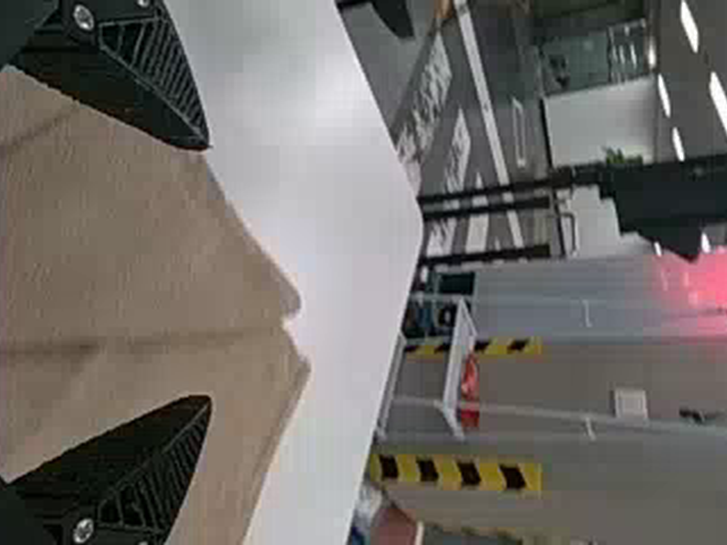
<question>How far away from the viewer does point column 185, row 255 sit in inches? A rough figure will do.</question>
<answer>15 inches</answer>
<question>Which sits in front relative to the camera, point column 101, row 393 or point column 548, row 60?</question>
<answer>point column 101, row 393</answer>
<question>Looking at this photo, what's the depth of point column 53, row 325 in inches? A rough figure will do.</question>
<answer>11 inches</answer>
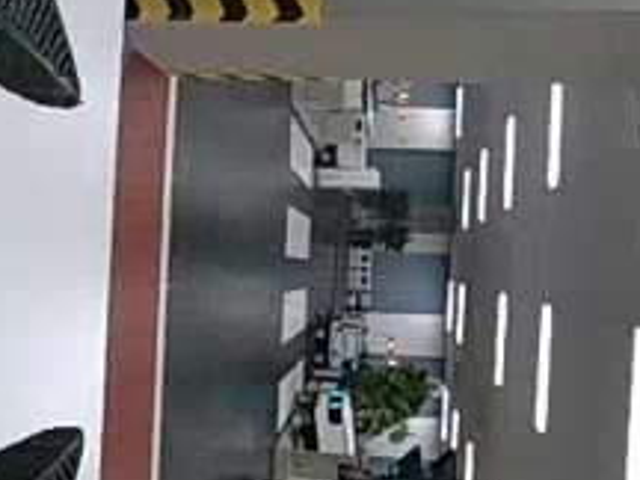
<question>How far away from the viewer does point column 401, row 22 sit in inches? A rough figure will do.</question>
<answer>88 inches</answer>
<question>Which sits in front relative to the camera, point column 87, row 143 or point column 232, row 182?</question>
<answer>point column 87, row 143</answer>
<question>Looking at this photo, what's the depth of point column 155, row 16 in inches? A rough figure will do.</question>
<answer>90 inches</answer>
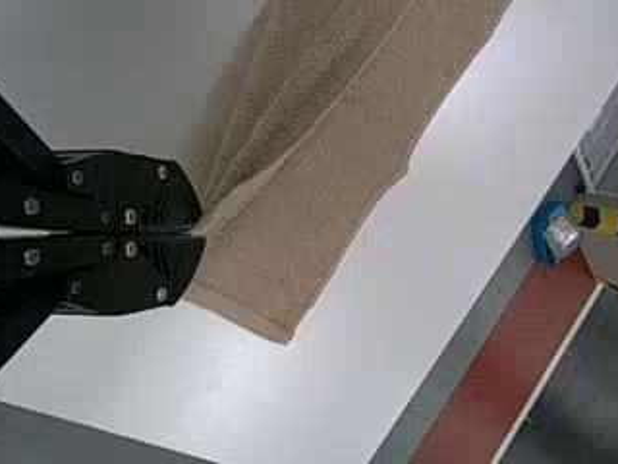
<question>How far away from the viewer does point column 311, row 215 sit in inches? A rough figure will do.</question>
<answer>15 inches</answer>
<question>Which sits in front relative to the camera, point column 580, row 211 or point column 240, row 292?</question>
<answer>point column 240, row 292</answer>
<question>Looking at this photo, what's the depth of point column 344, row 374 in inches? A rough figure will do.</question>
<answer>18 inches</answer>
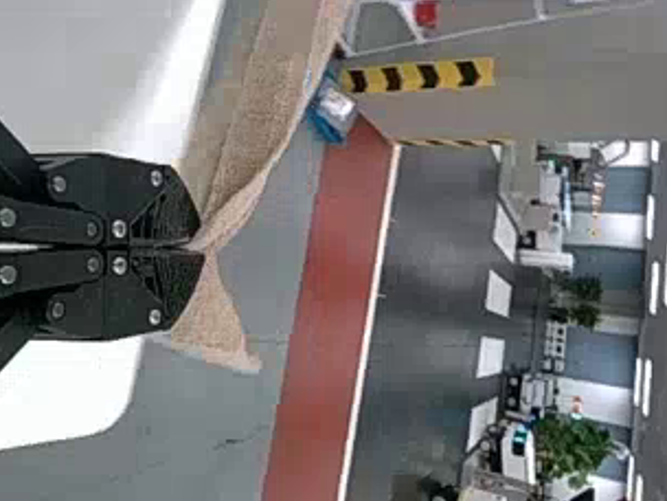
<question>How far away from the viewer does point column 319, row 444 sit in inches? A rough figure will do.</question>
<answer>106 inches</answer>
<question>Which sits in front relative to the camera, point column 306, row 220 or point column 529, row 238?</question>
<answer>point column 306, row 220</answer>
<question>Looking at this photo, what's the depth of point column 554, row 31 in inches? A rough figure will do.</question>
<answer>77 inches</answer>
